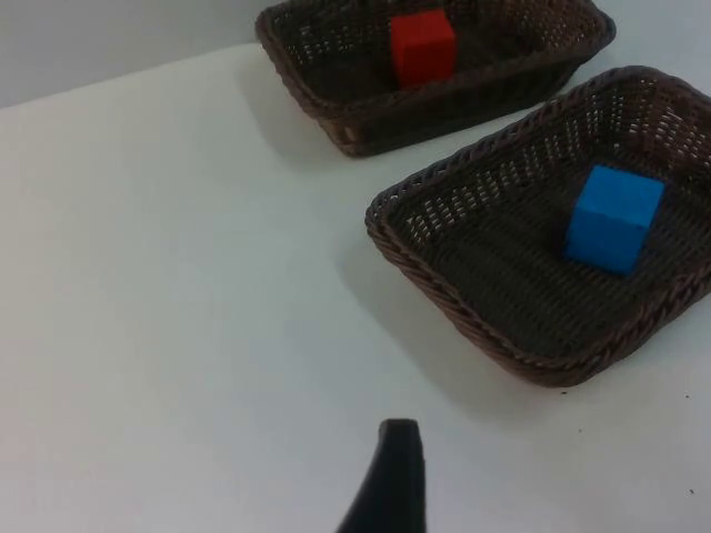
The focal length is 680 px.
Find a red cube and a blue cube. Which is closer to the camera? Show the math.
Red cube: pixel (423, 44), depth ~ 60.0 cm
Blue cube: pixel (618, 202), depth ~ 46.7 cm
Depths: 46.7 < 60.0
Closer to the camera: blue cube
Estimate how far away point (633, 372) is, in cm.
45.4
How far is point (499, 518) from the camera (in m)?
0.396
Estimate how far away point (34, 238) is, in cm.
56.3
